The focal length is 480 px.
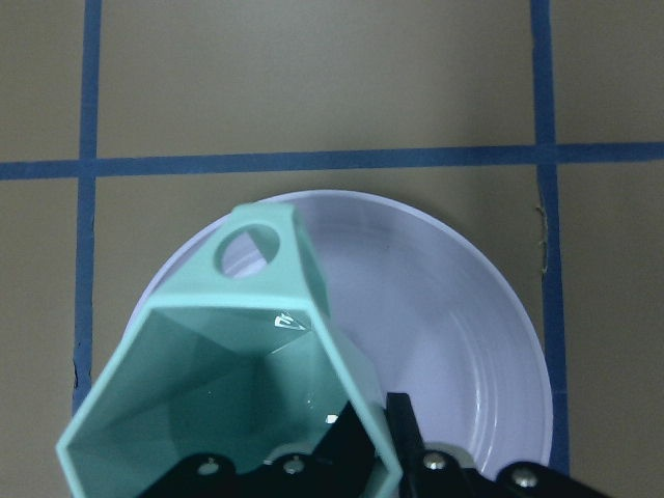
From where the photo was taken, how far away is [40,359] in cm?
25.6

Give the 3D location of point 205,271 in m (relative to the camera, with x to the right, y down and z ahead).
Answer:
(-0.042, 0.007, 0.159)

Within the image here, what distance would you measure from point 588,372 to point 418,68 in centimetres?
17.4

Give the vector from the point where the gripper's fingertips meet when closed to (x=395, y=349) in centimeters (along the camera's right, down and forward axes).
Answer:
(1.8, -0.9, 7.7)

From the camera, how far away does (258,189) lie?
0.25 metres

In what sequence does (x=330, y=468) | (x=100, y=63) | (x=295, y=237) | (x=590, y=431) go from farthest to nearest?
(x=100, y=63), (x=590, y=431), (x=295, y=237), (x=330, y=468)

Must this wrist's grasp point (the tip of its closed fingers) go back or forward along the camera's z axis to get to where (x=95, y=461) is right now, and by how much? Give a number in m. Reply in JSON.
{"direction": "back", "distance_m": 0.029}

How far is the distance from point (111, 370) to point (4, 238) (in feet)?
0.58

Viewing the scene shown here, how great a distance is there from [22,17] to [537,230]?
30.3cm

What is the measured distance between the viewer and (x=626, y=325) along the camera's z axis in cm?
23.4

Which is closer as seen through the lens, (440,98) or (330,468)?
(330,468)

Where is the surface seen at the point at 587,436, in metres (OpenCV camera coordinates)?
(0.122, 0.090, 0.232)

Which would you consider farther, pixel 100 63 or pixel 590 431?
pixel 100 63

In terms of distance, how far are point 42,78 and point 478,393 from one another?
284 mm

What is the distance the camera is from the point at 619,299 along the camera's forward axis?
0.23 meters

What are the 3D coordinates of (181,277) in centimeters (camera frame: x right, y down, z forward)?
(-4.9, 0.9, 15.4)

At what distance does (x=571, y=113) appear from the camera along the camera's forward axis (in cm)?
24.2

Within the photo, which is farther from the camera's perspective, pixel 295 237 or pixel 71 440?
pixel 295 237

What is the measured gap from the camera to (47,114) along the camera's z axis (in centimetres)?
26.3

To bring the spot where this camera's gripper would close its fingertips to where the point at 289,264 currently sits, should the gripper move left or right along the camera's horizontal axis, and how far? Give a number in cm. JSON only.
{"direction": "left", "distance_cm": 2.8}

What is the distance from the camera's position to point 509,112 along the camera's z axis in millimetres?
244

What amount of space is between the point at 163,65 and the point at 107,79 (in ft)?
0.10

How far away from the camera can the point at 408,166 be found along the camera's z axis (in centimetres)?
24.6

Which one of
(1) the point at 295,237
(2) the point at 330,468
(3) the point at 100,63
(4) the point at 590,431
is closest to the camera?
(2) the point at 330,468

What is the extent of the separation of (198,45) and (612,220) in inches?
9.13

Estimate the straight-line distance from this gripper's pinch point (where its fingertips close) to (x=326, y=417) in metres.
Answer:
0.07

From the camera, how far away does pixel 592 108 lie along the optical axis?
0.791 feet
